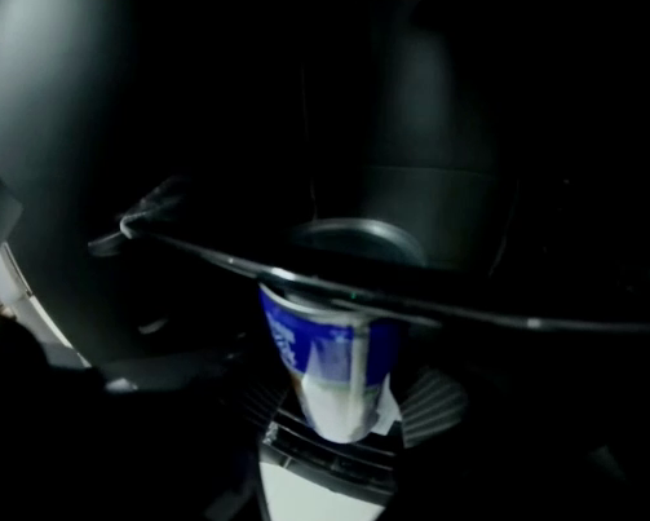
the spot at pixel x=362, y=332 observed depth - 2 inches.
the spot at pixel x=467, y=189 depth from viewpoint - 7 inches.
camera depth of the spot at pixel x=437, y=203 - 8 inches.
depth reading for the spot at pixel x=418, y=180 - 8 inches.
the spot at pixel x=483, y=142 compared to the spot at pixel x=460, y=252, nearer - The spot at pixel x=483, y=142.
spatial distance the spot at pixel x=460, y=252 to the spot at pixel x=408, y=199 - 4 inches.
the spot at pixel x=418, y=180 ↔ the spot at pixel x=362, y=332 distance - 9 inches.
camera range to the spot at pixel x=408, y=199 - 9 inches.
